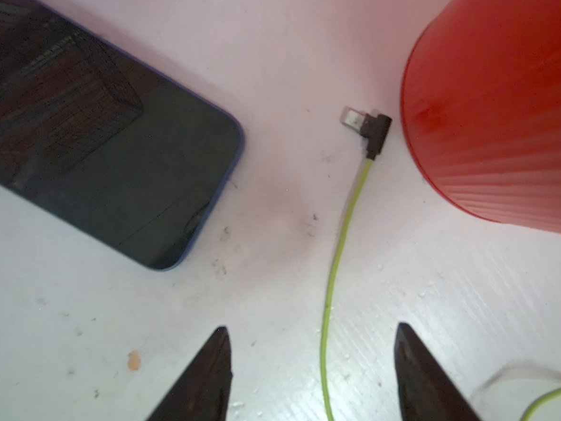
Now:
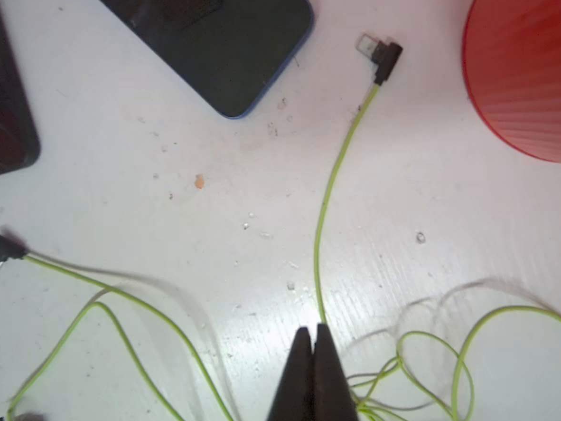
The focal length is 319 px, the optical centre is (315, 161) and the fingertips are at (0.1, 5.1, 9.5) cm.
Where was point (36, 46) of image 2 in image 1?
out of view
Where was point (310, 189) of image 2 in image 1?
[279, 327]
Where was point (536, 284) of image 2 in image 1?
[548, 358]
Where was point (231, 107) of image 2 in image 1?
[163, 256]
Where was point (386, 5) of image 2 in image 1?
[314, 99]
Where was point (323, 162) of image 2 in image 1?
[287, 289]
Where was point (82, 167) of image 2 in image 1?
out of view
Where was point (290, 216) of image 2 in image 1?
[261, 370]
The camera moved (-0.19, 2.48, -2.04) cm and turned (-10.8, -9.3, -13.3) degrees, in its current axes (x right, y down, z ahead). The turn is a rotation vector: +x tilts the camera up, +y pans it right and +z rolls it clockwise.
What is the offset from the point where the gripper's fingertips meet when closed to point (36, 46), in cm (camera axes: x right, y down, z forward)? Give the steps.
In image 1: out of view, so can't triangulate
Depth ≈ 18.8 cm
Right of the camera ≈ -16.4 cm
Down from the camera ≈ -6.3 cm
From the fingertips = (right, down, depth) − fingertips = (-16.4, -6.3, 18.8) − (0.1, 5.1, 9.5) = (-16.5, -11.4, 9.3) cm
Between the fingers? no
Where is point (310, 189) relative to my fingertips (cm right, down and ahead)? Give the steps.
In image 1: (279, 327)
Lens distortion: small, but non-square pixels can throw off triangulation
Depth ≈ 17.9 cm
Right of the camera = (x − centre x) × depth ÷ focal length = (310 − 315) × 17.9 ÷ 319 = -0.3 cm
Down from the camera = (y − centre y) × depth ÷ focal length = (189 − 161) × 17.9 ÷ 319 = 1.6 cm
From the fingertips = (right, down, depth) − fingertips = (-0.3, 1.6, 17.9) − (0.1, 5.1, 9.5) = (-0.4, -3.5, 8.4) cm
Between the fingers? no
